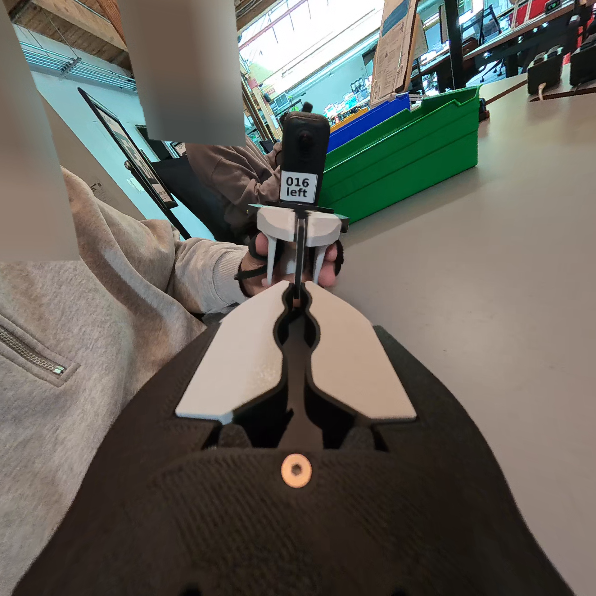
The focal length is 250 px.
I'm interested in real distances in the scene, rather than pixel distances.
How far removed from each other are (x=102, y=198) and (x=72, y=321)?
176.73 inches

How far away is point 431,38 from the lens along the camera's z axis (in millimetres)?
4000

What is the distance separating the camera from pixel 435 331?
199mm

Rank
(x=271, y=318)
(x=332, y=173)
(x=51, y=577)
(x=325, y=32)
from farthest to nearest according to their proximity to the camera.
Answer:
(x=325, y=32)
(x=332, y=173)
(x=271, y=318)
(x=51, y=577)

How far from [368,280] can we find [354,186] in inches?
7.72

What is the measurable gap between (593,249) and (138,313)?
44.4 centimetres

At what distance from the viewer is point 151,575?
0.125 ft

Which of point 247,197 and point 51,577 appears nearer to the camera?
point 51,577

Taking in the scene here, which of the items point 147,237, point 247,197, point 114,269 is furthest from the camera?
point 247,197

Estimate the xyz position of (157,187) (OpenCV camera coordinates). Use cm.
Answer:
(-45.1, -35.3, 80.2)

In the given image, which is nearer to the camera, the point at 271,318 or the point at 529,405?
the point at 271,318

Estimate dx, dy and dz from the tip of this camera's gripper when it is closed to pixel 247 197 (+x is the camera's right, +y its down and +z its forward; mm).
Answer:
(-193, -378, 814)

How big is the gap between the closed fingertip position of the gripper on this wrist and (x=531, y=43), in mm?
2898

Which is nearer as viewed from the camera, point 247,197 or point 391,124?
point 391,124

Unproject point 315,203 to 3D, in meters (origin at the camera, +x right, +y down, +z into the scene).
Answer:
(0.020, -0.106, 0.281)

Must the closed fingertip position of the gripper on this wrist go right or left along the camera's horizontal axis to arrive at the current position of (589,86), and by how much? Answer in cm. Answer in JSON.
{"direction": "right", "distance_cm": 48.3}

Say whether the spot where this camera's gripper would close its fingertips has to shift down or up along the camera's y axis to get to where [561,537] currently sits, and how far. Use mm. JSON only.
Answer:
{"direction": "down", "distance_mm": 102}

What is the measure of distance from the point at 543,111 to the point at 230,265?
0.594 meters

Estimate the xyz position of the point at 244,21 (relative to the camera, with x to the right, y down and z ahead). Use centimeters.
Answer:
(-99.9, -512.5, 463.6)

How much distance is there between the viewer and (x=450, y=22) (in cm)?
114.4

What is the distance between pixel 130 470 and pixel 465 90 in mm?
534

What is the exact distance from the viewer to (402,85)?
3.128 ft

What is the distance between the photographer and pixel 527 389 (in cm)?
14.1

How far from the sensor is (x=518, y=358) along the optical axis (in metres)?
0.156

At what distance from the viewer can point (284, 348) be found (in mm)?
272

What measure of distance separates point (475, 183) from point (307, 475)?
1.432 feet

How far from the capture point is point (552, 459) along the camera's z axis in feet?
0.381
